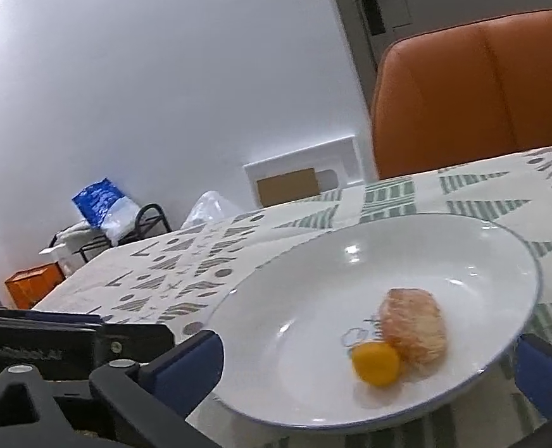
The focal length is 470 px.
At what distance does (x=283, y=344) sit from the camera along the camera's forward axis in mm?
307

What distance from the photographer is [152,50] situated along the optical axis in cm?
183.0

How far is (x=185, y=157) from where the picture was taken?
198.1 cm

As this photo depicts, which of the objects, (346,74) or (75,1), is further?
(75,1)

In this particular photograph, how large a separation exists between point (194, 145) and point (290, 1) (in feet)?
2.31

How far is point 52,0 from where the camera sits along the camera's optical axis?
1.86 metres

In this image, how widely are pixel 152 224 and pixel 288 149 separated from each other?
68.8cm

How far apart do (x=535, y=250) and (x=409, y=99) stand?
46.5 cm

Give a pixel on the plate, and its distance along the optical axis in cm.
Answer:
(302, 299), 33.6 cm

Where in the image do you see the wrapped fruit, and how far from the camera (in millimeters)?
(414, 324), 248 millimeters

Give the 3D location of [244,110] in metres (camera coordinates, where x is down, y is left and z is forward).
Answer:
(-0.444, 0.134, 1.828)

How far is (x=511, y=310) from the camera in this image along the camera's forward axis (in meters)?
0.22

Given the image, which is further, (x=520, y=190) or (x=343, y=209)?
(x=343, y=209)

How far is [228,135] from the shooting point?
1886mm

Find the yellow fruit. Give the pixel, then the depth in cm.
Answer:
[376,364], 23.4 cm

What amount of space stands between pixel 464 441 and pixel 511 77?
0.69m

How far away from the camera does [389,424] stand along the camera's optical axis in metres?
0.18

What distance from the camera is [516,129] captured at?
71.0cm

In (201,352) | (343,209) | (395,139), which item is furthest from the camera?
(395,139)

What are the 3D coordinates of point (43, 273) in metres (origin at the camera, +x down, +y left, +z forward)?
(0.259, 1.260, 2.315)
